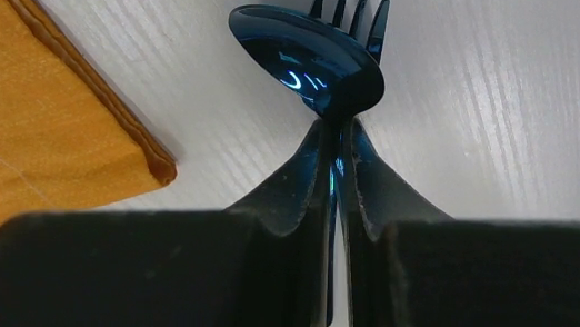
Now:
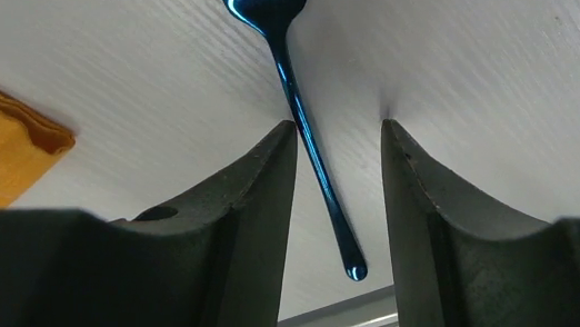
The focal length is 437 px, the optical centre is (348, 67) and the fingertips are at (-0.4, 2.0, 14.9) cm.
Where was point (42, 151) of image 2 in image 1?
[153, 179]
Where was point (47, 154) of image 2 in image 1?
[156, 182]
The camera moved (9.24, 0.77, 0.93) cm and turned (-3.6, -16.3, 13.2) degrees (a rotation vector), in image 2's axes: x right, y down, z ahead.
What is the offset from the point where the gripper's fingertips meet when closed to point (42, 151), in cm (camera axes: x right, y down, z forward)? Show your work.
Match in image 1: (153, 179)
Lens distortion: small
With the camera's turn undone = (153, 179) rotated by (3.6, 16.3, -13.2) degrees = (314, 168)
Shift in x = 314 − 42 = 272 px
Pixels from centre = 314 − 348 = -34 px
Depth = (focal length × move right − pixels from centre × move ahead) / shift = (437 × 9.24 − (-34) × 0.93) / 272 = (4037.88 − (-31.62)) / 272 = 4069.5 / 272 = 15.0 cm
Right of the camera ≈ -10.7 cm
Down from the camera ≈ 2.9 cm
Offset = (right, down, depth) − fingertips = (-10.7, 2.9, 15.0) − (-0.4, 2.0, 14.9) = (-10.3, 0.9, 0.1) cm
Between the fingers? no
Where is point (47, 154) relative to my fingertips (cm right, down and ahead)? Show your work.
Match in image 1: (156, 182)
Lens distortion: small
With the camera's turn undone = (156, 182) rotated by (3.6, 16.3, -13.2) degrees = (317, 170)
Shift in x = 317 − 47 = 270 px
Pixels from centre = 317 − 348 = -31 px
Depth = (focal length × move right − pixels from centre × move ahead) / shift = (437 × 9.24 − (-31) × 0.93) / 270 = (4037.88 − (-28.83)) / 270 = 4066.71 / 270 = 15.1 cm
Right of the camera ≈ -10.6 cm
Down from the camera ≈ 3.0 cm
Offset = (right, down, depth) − fingertips = (-10.6, 3.0, 15.1) − (-0.4, 2.0, 14.9) = (-10.2, 1.0, 0.2) cm
Between the fingers? no
